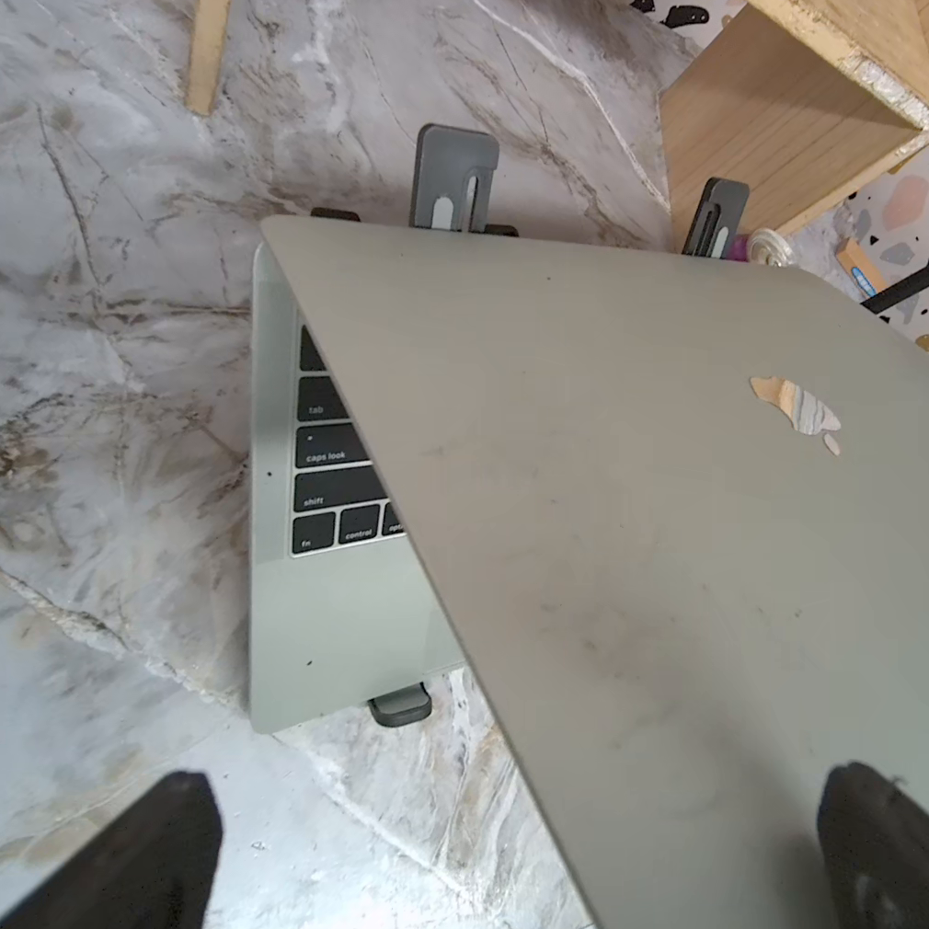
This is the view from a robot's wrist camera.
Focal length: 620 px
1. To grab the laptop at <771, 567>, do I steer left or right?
right
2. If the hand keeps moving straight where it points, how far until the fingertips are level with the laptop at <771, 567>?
approximately 5.9 centimeters
